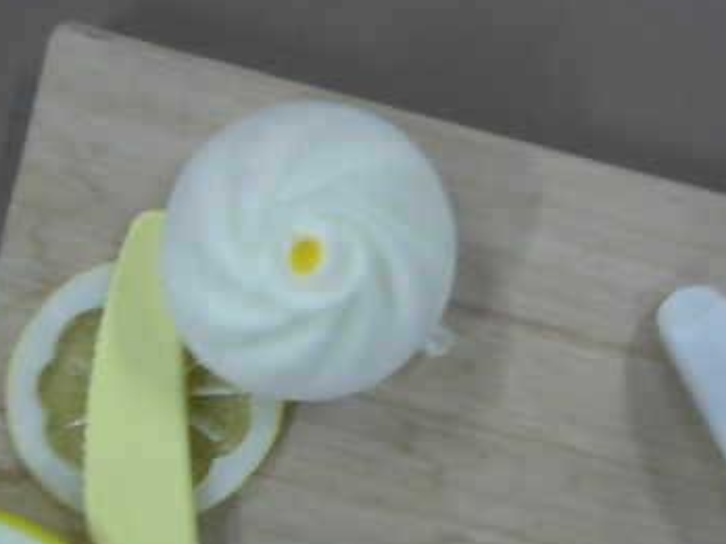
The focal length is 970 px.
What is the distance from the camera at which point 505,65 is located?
0.226 meters

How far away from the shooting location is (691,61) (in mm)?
223

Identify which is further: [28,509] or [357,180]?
[28,509]

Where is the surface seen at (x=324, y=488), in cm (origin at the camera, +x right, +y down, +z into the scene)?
(-0.8, 4.8, 21.8)

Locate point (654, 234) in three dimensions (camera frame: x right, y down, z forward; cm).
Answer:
(6.5, -0.8, 21.0)

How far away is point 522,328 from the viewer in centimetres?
21.3

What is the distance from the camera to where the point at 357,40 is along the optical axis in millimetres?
228

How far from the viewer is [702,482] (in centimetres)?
21.2

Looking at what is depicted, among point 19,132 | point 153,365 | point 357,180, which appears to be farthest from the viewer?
point 19,132

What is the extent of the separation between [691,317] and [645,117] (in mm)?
52

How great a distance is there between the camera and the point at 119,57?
21.6 cm

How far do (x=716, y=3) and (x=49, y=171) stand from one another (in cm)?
15.6

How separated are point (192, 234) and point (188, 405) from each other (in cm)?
4.7

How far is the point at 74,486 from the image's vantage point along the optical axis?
0.216 metres

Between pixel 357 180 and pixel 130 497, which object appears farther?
pixel 130 497

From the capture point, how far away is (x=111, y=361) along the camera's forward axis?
0.211m

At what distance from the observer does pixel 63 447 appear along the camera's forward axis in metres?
0.216

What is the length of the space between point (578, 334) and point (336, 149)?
0.071m

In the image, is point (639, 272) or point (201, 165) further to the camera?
point (639, 272)

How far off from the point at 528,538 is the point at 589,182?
0.267 ft

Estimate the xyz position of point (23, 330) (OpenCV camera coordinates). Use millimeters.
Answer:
(-73, 13, 220)

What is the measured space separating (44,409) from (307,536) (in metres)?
0.063

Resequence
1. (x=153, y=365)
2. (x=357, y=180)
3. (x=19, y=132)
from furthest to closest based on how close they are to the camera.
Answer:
(x=19, y=132)
(x=153, y=365)
(x=357, y=180)
